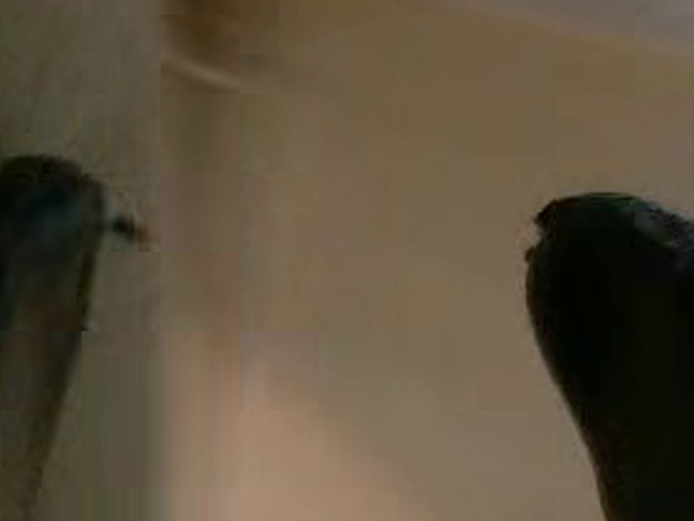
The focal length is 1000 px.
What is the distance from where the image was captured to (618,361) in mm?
92

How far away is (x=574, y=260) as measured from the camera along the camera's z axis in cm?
9.9

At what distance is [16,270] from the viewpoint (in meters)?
0.077

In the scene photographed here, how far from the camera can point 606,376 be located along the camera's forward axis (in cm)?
9.4

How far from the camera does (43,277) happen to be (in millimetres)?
82

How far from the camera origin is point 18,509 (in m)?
0.081
